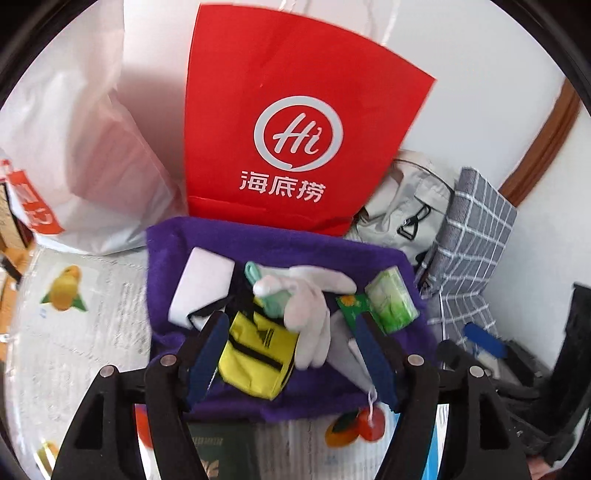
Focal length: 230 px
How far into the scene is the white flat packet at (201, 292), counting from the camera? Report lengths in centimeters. About 20 centimeters.
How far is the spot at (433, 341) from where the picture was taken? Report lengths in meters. Somewhere near 0.26 meters.
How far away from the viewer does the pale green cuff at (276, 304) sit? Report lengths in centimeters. Maybe 22 centimeters.
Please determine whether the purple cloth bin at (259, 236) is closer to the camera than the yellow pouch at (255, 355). Nope.
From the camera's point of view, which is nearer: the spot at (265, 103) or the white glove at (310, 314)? The closer one is the spot at (265, 103).
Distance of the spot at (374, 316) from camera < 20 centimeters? Nope.
